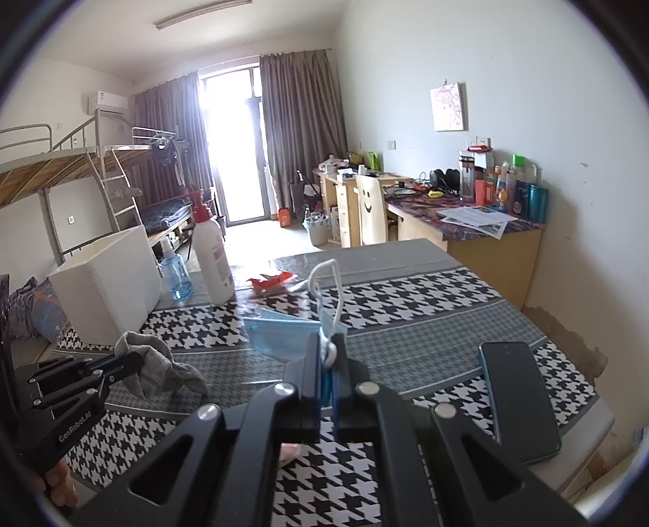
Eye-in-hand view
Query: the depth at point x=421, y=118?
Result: 1.39 m
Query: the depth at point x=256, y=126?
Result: 3.17 m
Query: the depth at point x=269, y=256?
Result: 2.51 m
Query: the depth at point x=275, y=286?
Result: 0.41 m
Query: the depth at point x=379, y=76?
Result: 1.72 m
